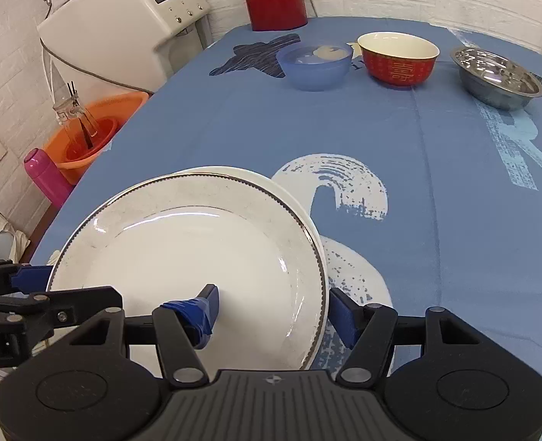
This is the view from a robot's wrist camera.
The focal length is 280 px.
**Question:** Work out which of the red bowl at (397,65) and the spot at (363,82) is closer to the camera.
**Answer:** The red bowl at (397,65) is closer to the camera.

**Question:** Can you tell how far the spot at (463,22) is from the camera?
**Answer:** 47.8 cm, roughly.

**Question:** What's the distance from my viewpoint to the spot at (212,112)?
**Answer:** 35.9 cm.

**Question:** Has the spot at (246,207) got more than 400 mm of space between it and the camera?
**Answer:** no

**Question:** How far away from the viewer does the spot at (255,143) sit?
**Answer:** 29.8 cm or so.

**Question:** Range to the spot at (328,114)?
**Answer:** Looks like 30.8 cm.

